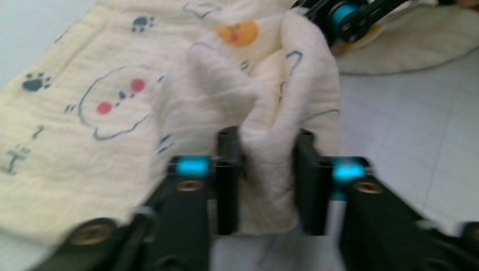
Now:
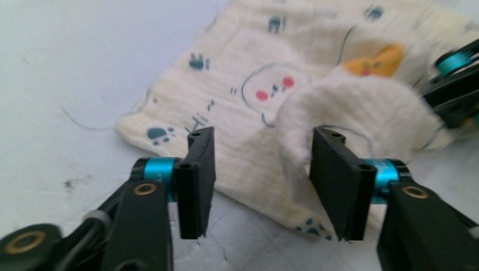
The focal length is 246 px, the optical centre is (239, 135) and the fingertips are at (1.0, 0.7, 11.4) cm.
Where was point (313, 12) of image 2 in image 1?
[182, 8]
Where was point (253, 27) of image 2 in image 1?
[115, 30]
